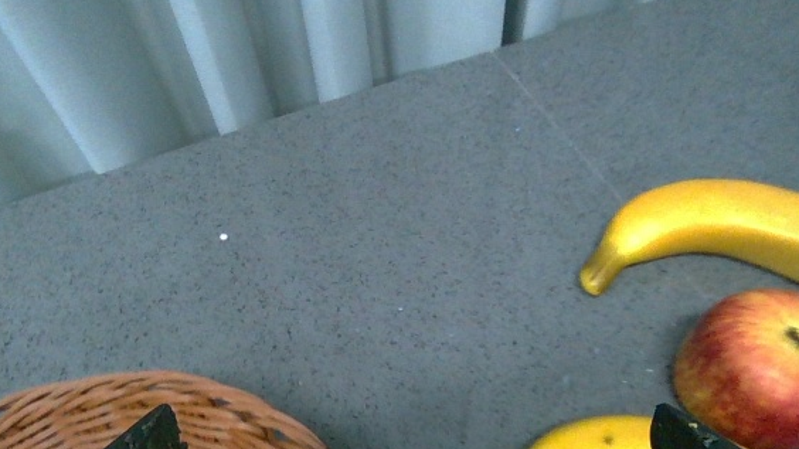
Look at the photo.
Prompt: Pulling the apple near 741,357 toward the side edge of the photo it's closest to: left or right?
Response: right

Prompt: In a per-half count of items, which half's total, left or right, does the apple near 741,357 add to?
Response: right

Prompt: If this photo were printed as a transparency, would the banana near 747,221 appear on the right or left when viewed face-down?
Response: left

